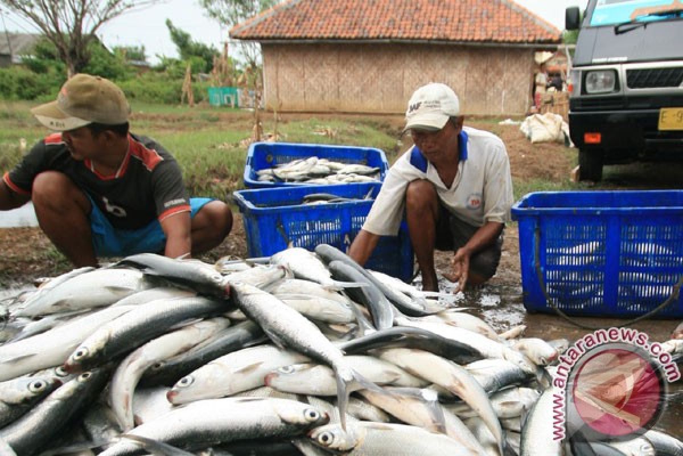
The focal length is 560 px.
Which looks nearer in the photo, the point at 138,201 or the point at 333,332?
the point at 333,332

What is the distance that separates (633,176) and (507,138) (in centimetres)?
513

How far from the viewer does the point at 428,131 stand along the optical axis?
368 cm

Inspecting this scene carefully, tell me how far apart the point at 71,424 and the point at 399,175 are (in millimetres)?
2754

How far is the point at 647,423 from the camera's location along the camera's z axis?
7.34 feet

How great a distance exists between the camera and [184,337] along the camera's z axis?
2219mm

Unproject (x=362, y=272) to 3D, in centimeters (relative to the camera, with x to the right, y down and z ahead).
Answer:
(11, 22, 283)

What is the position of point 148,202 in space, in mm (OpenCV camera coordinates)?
(-1402, -184, 4078)

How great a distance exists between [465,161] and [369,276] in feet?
5.18

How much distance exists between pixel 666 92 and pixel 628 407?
213 inches

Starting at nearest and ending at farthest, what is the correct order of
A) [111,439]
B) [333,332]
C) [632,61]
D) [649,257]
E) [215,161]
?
[111,439], [333,332], [649,257], [632,61], [215,161]

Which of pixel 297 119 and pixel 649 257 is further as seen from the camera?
pixel 297 119

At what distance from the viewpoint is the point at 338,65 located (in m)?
21.3

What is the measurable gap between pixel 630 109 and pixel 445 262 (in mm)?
3421

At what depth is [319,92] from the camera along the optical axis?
2142 cm

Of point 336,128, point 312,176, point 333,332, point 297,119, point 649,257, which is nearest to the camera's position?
point 333,332

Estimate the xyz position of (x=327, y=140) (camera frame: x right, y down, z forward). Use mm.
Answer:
(-299, -1876, 12070)

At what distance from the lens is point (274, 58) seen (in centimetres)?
2167

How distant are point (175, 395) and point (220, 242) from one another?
270 centimetres

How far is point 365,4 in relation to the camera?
23469 mm

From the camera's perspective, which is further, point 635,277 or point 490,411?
point 635,277

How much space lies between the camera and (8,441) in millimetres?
1811

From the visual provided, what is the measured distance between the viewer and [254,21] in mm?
22203
